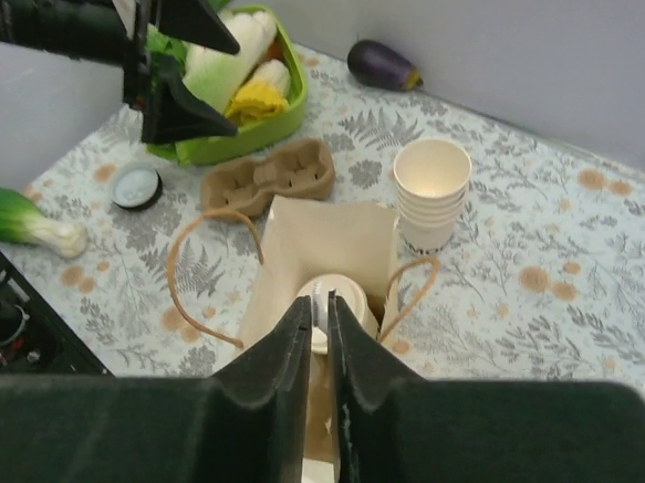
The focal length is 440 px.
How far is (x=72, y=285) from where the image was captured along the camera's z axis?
71.3 cm

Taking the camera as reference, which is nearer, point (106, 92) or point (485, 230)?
point (485, 230)

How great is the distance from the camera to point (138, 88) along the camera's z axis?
349 millimetres

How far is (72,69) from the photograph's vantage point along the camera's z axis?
85.5cm

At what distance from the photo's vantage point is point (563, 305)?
22.67 inches

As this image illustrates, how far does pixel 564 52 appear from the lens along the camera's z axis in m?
0.617

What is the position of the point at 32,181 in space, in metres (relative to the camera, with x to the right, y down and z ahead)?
(-0.598, -0.123, 0.892)

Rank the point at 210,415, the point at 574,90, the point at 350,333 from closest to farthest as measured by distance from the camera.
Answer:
the point at 210,415
the point at 350,333
the point at 574,90

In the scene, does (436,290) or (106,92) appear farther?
(106,92)

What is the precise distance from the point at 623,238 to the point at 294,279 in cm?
48.3

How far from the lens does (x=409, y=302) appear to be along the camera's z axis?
612 mm

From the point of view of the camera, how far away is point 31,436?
0.031 metres

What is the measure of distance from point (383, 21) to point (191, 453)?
2.837 ft

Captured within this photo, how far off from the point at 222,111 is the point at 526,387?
29.55 inches

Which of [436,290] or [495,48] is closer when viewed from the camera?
[436,290]

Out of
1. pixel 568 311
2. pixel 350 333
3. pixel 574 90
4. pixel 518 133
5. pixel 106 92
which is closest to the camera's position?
pixel 350 333

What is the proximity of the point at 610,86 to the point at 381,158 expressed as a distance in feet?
1.130

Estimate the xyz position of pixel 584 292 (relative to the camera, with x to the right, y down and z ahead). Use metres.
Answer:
(0.354, 0.069, 0.580)

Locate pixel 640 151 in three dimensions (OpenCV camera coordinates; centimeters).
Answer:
(47.6, -13.4, 64.6)

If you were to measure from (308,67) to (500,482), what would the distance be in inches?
37.56

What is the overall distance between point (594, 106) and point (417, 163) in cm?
32.1

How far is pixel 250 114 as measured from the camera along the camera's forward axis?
73.0cm

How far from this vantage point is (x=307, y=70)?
901 mm
